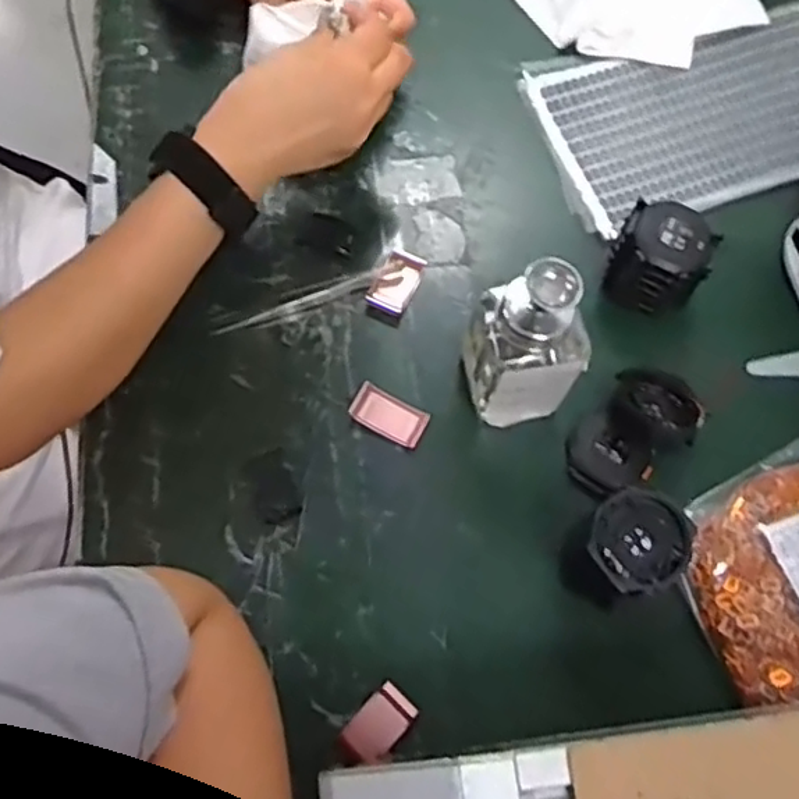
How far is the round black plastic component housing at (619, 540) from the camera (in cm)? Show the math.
Edge pixels: (561, 550), (692, 550)
Real size ~ 6.7 cm
Size in pixels = 692 - 561 = 131 px
Focal length ~ 800 px
Distance = focal length * real size / size in pixels = 800 * 6.7 / 131 = 40.9 cm
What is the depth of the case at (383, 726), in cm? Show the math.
Edge pixels: (404, 694), (352, 755)
Real size ~ 4.1 cm
Size in pixels = sqrt((404 - 352)**2 + (755 - 694)**2) = 80 px
Distance = focal length * real size / size in pixels = 800 * 4.1 / 80 = 41.0 cm
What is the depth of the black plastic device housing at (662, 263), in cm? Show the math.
Edge pixels: (685, 206), (630, 309)
Real size ~ 7.1 cm
Size in pixels = sqrt((685 - 630)**2 + (309 - 206)**2) = 117 px
Distance = focal length * real size / size in pixels = 800 * 7.1 / 117 = 48.5 cm
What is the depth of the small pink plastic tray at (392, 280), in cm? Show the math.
Edge pixels: (412, 254), (379, 313)
Real size ~ 4.3 cm
Size in pixels = sqrt((412 - 379)**2 + (313 - 254)**2) = 68 px
Distance = focal length * real size / size in pixels = 800 * 4.3 / 68 = 50.6 cm
